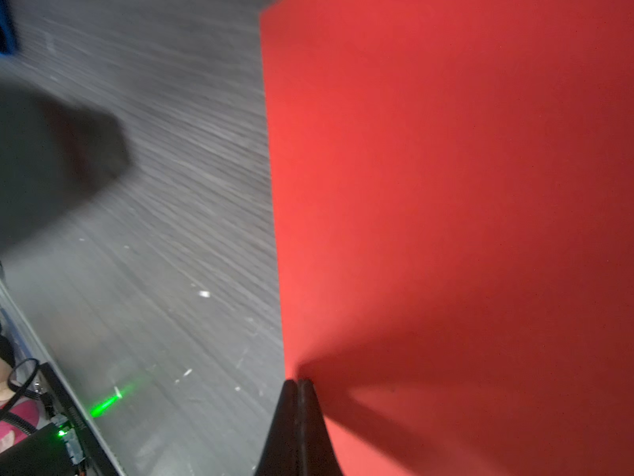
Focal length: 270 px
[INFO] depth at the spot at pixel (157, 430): 190 millimeters.
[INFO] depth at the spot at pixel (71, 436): 278 millimeters.
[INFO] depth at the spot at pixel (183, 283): 131 millimeters.
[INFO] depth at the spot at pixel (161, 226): 129 millimeters.
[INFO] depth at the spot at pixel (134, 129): 123 millimeters.
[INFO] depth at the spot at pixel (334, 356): 92 millimeters.
